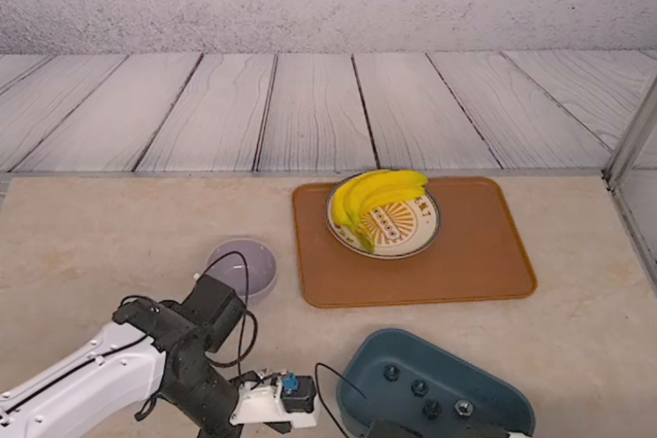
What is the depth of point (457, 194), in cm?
119.3
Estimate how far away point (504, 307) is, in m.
1.046
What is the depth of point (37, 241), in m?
1.148
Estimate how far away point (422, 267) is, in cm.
108.6
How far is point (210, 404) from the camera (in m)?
0.697
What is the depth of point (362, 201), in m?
1.118
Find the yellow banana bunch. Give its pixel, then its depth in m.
(354, 196), 1.116 m
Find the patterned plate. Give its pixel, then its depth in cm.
(388, 215), 115.9 cm
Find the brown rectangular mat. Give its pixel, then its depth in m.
(478, 249), 1.100 m
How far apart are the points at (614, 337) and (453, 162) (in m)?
0.420
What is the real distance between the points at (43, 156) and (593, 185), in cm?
102.2
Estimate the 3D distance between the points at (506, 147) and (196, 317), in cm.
78.6
